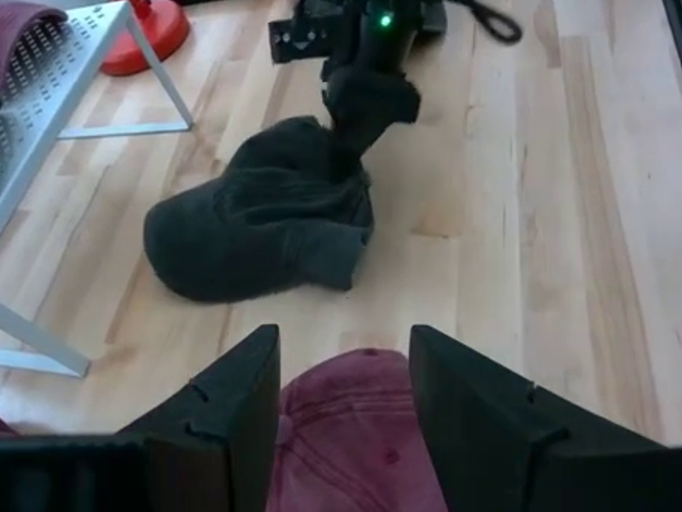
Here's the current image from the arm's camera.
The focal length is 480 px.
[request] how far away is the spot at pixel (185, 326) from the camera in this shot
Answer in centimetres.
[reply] 41.7 cm.
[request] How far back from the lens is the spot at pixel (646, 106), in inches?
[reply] It's about 17.5 in away.
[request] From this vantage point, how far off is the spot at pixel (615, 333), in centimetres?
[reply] It's about 34.6 cm away.
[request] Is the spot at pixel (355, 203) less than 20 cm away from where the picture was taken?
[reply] no
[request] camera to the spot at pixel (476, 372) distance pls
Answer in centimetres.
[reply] I'd estimate 8.1 cm.
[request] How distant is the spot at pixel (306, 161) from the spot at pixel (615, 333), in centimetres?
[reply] I'd say 27.0 cm.
